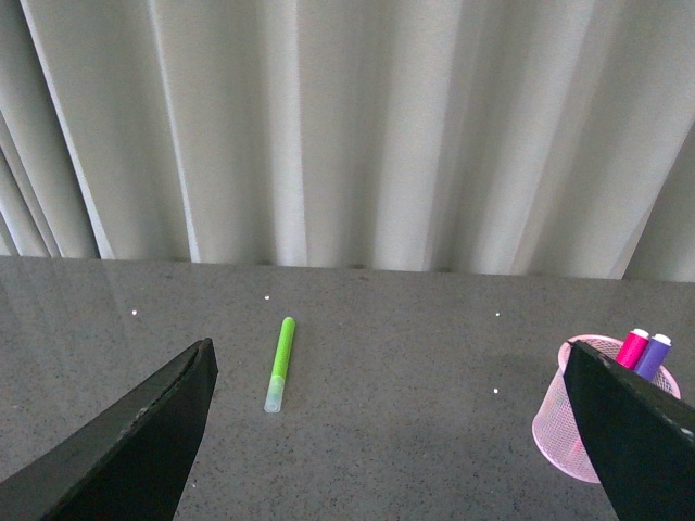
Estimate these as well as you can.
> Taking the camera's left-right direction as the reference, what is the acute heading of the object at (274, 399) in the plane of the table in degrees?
88
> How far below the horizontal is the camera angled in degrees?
31
